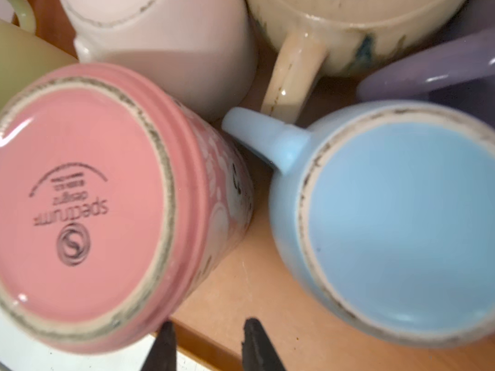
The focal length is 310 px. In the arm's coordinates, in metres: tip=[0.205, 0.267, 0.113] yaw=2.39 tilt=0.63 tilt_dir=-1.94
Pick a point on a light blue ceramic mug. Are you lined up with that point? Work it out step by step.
Light blue ceramic mug: at (411, 220)
Where the gripper would land if lowered straight down: (252, 268)
Error right in the picture ≈ 0.057 m
Error up in the picture ≈ 0.034 m
Picture right, in the arm's axes = (cos(yaw), sin(yaw)) = (cos(2.39), sin(2.39)) = (-0.731, 0.683)
Picture up, in the arm's axes = (-sin(yaw), cos(yaw)) = (-0.683, -0.731)
Move = error right × picture right + error up × picture up = 0.057 × (-0.731, 0.683) + 0.034 × (-0.683, -0.731) = (-0.065, 0.014) m
New position = tip + move = (0.205, 0.267) + (-0.065, 0.014) = (0.140, 0.281) m
Distance to move = √((-0.065)² + 0.014²) = 0.066 m
Lined up (within 0.02 m)? 0.066 ≥ 0.02, so no
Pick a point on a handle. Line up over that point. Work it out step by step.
Handle: at (475, 57)
Where the gripper would land if lowered straight down: (252, 268)
Error right in the picture ≈ 0.086 m
Error up in the picture ≈ 0.084 m
Picture right, in the arm's axes = (cos(yaw), sin(yaw)) = (cos(2.39), sin(2.39)) = (-0.731, 0.683)
Picture up, in the arm's axes = (-sin(yaw), cos(yaw)) = (-0.683, -0.731)
Move = error right × picture right + error up × picture up = 0.086 × (-0.731, 0.683) + 0.084 × (-0.683, -0.731) = (-0.120, -0.003) m
New position = tip + move = (0.205, 0.267) + (-0.120, -0.003) = (0.085, 0.264) m
Distance to move = √((-0.120)² + (-0.003)²) = 0.120 m
Lined up before the move (within 0.02 m)? 0.120 ≥ 0.02, so no
